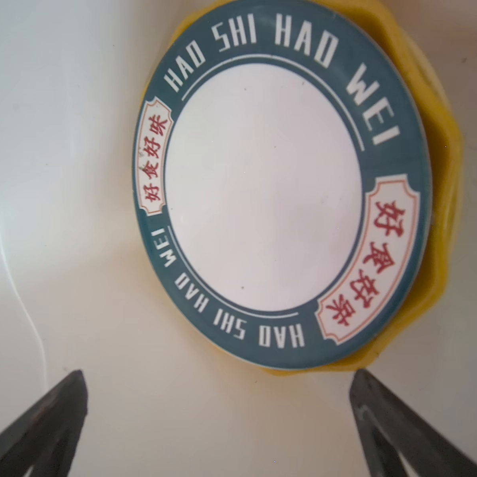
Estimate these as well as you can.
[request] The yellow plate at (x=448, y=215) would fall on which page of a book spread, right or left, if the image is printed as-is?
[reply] right
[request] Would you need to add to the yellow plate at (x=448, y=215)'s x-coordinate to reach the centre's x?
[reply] no
